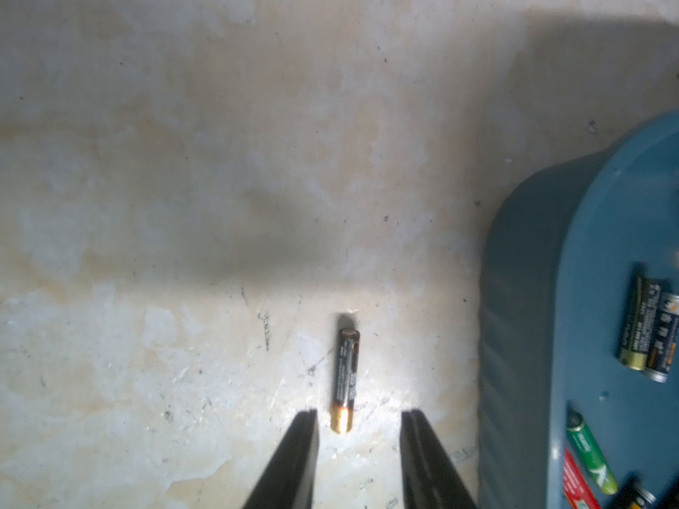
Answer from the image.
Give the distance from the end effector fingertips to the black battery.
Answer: 1.9 inches
